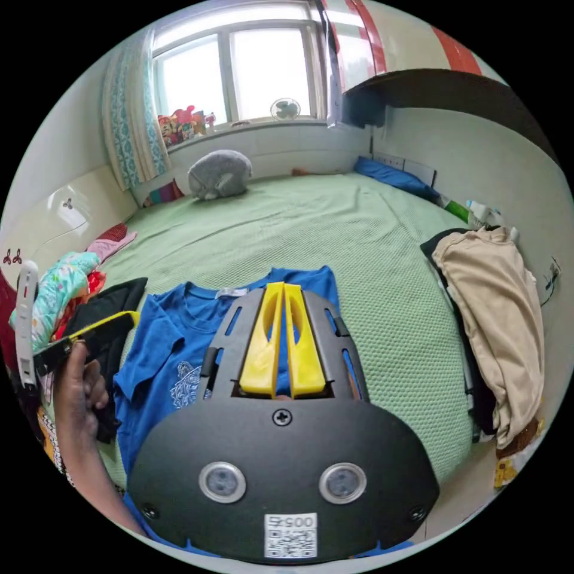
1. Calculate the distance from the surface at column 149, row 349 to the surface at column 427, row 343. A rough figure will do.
0.46 m
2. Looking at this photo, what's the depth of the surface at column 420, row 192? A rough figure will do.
0.65 m
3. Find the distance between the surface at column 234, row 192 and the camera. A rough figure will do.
0.85 m
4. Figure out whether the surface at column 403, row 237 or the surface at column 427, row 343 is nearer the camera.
The surface at column 427, row 343
